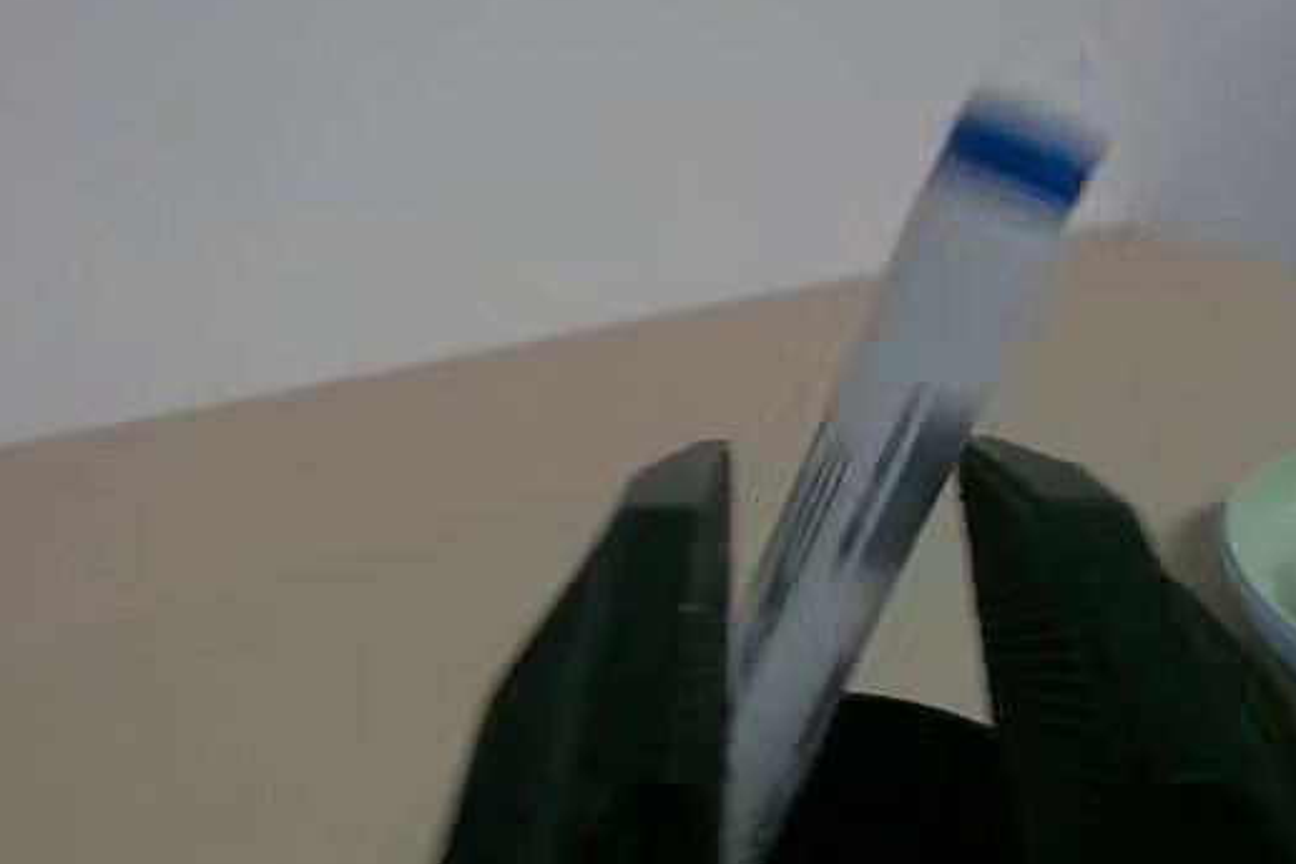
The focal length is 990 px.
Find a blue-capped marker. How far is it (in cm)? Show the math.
Pixel: (963, 282)
Opposite edges: (793, 480), (915, 534)
Size in pixels = √((915 - 793)² + (534 - 480)²) = 133 px
Real size ≈ 1.4 cm
Distance = focal length × real size / size in pixels = 990 × 1.4 / 133 = 10.4 cm
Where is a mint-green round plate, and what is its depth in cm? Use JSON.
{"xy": [1287, 513], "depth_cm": 36.8}
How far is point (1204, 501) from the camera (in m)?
0.42
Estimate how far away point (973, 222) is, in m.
0.10
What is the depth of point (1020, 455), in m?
0.10
